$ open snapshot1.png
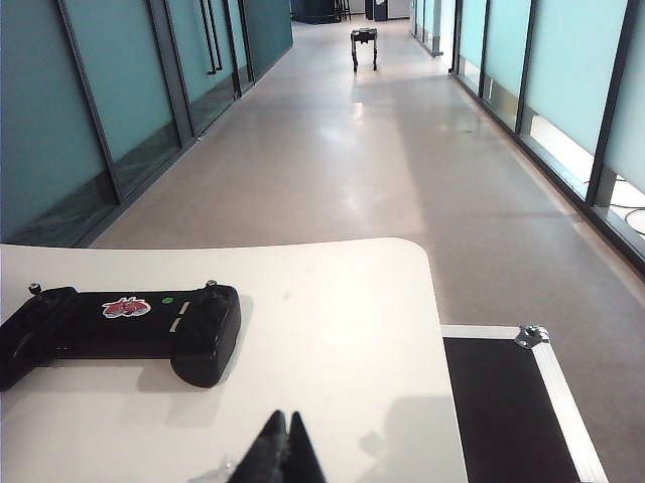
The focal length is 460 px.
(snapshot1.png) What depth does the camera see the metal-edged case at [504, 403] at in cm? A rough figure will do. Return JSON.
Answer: {"result_cm": 57}
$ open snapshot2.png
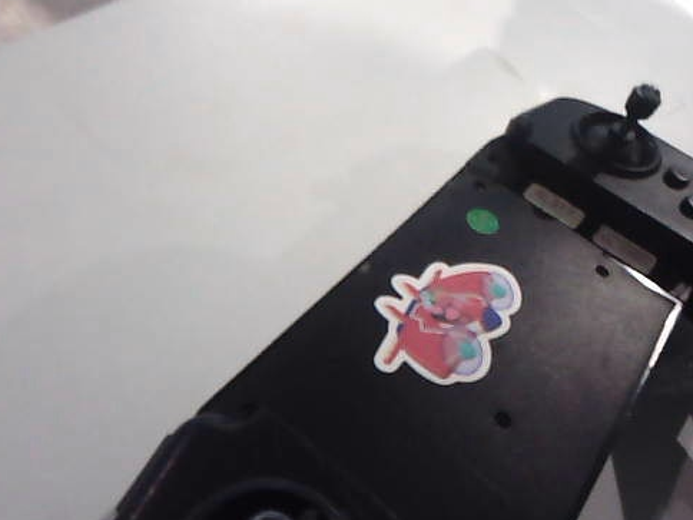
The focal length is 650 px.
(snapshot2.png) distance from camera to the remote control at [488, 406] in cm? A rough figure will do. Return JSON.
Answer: {"result_cm": 16}
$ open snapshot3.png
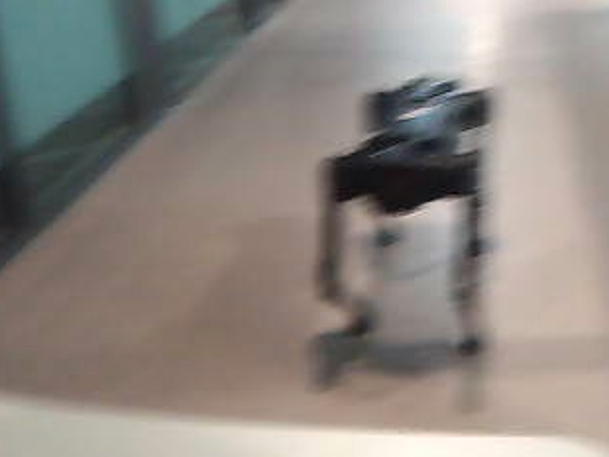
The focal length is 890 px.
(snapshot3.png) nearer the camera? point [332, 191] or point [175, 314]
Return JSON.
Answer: {"result": "point [332, 191]"}
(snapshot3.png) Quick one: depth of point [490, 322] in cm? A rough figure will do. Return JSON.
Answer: {"result_cm": 207}
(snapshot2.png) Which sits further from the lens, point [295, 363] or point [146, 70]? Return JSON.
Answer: {"result": "point [146, 70]"}
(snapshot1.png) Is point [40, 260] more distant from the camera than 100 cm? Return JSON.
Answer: {"result": false}
